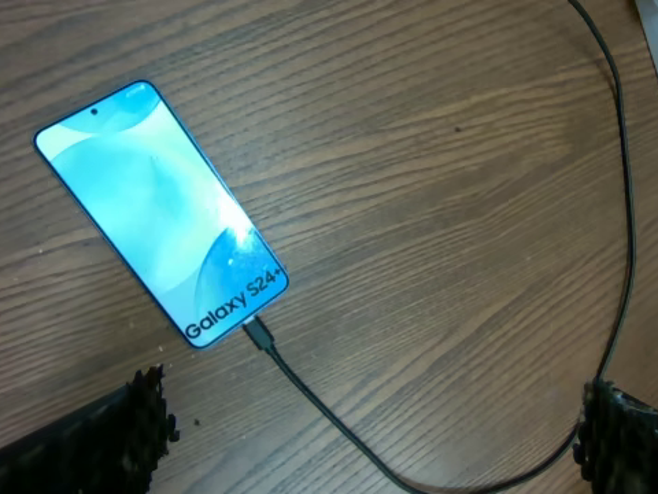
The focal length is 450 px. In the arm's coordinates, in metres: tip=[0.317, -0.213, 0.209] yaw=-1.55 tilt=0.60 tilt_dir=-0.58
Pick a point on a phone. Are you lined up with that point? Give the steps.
Phone: pixel (122, 153)
Spot straight below the gripper: (260, 307)
Offset right in the image: about -0.082 m
Offset up in the image: about 0.094 m
Image right, in the arm's axes = (cos(yaw), sin(yaw)) = (cos(-1.55), sin(-1.55)) = (0.021, -1.000)
Image up, in the arm's axes = (-sin(yaw), cos(yaw)) = (1.000, 0.021)
Move = offset right * image right + offset up * image up = -0.082 * (0.021, -1.000) + 0.094 * (1.000, 0.021) = (0.092, 0.084) m
Goal = tip + move = (0.317, -0.213) + (0.092, 0.084) = (0.409, -0.129) m
Length of the move = sqrt(0.092^2 + 0.084^2) = 0.125 m
Lined up (within 0.02 m)? 0.125 >= 0.02, so no
